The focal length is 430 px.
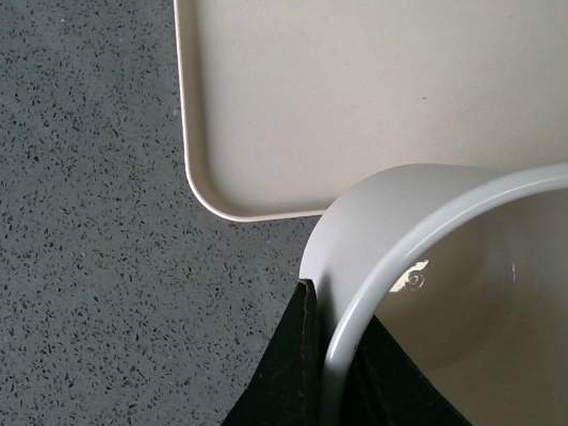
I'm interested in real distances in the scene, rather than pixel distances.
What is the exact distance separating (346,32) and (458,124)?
9.3cm

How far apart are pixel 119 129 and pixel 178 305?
108 millimetres

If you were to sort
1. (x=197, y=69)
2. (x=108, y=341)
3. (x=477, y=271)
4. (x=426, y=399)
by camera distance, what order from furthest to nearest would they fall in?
1. (x=197, y=69)
2. (x=108, y=341)
3. (x=477, y=271)
4. (x=426, y=399)

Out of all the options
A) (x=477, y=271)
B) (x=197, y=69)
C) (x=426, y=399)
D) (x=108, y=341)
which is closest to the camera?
(x=426, y=399)

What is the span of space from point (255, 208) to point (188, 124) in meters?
0.062

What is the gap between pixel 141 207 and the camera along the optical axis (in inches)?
9.57

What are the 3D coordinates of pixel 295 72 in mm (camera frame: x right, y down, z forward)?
(7, -88, 265)

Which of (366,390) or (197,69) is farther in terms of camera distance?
(197,69)

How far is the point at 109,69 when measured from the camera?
0.253 metres

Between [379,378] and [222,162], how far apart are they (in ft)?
0.652

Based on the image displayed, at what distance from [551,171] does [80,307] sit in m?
0.234

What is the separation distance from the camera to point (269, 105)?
0.260 meters

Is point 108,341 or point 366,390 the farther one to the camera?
point 108,341

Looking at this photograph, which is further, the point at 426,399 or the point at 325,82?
the point at 325,82

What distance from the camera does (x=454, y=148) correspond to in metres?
0.267

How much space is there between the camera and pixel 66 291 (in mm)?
232

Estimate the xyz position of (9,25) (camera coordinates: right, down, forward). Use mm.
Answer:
(-166, -113, 251)

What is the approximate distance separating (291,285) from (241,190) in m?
0.063

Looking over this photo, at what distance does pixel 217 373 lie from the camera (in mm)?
236

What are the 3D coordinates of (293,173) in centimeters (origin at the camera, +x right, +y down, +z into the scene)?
(0.6, -2.4, 25.6)

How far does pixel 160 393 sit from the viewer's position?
23.1cm

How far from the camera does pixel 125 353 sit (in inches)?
9.13

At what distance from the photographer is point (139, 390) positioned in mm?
230
